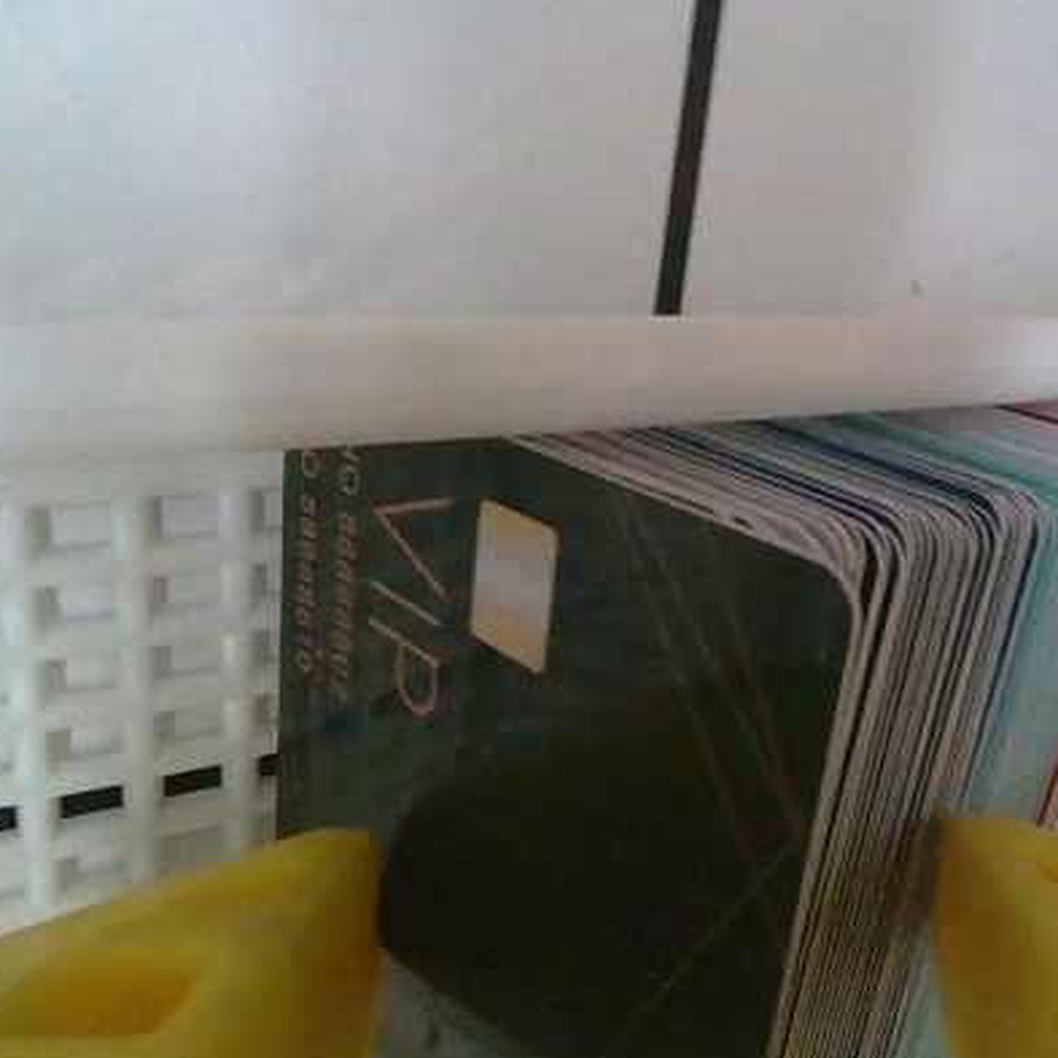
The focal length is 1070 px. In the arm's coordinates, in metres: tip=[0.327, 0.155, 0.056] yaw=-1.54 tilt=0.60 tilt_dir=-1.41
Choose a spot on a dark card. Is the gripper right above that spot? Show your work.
Dark card: pixel (601, 825)
Where the gripper would land: (650, 877)
Gap right in the image ≈ -0.010 m
Gap up in the image ≈ 0.015 m
Image right, in the arm's axes = (cos(yaw), sin(yaw)) = (cos(-1.54), sin(-1.54)) = (0.031, -1.000)
Image up, in the arm's axes = (-sin(yaw), cos(yaw)) = (1.000, 0.031)
Move = gap right * image right + gap up * image up = -0.010 * (0.031, -1.000) + 0.015 * (1.000, 0.031) = (0.015, 0.010) m
New position = tip + move = (0.327, 0.155) + (0.015, 0.010) = (0.342, 0.165) m
Distance to move = sqrt(0.015^2 + 0.010^2) = 0.018 m
Lined up (within 0.02 m)? 0.018 < 0.02, so yes
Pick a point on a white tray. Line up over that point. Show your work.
White tray: pixel (36, 609)
Where the gripper would land: (650, 877)
Gap right in the image ≈ -0.039 m
Gap up in the image ≈ 0.020 m
Image right, in the arm's axes = (cos(yaw), sin(yaw)) = (cos(-1.54), sin(-1.54)) = (0.031, -1.000)
Image up, in the arm's axes = (-sin(yaw), cos(yaw)) = (1.000, 0.031)
Move = gap right * image right + gap up * image up = -0.039 * (0.031, -1.000) + 0.020 * (1.000, 0.031) = (0.019, 0.040) m
New position = tip + move = (0.327, 0.155) + (0.019, 0.040) = (0.346, 0.195) m
Distance to move = sqrt(0.019^2 + 0.040^2) = 0.044 m
Lined up before moving (within 0.02 m)? 0.044 >= 0.02, so no
